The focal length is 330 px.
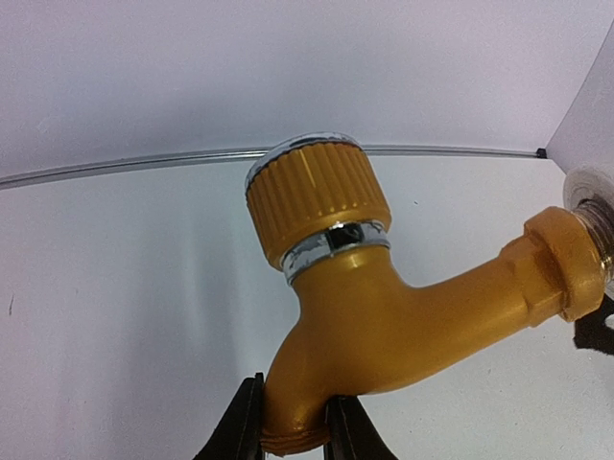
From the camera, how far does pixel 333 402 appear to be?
73 mm

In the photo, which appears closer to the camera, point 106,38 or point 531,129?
point 106,38

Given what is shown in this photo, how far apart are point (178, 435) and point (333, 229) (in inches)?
8.84

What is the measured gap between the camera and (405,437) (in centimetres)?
21.8

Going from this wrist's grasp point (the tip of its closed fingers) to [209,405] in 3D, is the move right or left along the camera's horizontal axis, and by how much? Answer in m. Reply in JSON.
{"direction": "left", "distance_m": 0.070}

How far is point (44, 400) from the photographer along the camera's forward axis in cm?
19.0

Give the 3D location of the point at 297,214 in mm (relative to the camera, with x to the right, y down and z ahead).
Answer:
(0, -2, 78)

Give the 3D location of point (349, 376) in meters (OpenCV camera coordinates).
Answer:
(0.012, 0.036, 0.071)

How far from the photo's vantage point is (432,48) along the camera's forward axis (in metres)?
0.40

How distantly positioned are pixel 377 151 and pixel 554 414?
0.43 m

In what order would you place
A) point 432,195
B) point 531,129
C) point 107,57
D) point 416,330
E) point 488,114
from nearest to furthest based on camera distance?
point 416,330
point 107,57
point 432,195
point 488,114
point 531,129

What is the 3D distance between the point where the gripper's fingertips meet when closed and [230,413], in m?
0.03

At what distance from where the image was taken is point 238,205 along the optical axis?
365 millimetres

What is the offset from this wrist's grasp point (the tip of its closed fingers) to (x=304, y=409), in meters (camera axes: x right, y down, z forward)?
(0.001, -0.006, -0.021)

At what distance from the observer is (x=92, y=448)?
0.18 meters

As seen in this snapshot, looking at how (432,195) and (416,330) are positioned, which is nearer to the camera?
(416,330)

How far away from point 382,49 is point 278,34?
0.468 ft

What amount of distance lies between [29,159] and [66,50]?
189 millimetres

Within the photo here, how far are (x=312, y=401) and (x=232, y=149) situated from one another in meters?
0.41

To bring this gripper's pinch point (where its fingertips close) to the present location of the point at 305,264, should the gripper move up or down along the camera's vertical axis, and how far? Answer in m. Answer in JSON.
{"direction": "up", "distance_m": 0.042}

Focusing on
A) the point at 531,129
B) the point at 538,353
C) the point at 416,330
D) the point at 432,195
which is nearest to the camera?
the point at 416,330

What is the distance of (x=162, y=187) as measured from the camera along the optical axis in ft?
1.21

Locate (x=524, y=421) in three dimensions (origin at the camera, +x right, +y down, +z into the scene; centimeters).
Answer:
(22.0, 19.2, 22.5)

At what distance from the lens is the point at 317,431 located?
6.7cm

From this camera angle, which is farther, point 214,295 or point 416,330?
point 214,295

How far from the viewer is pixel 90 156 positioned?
1.314 feet

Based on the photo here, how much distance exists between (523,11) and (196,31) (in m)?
0.49
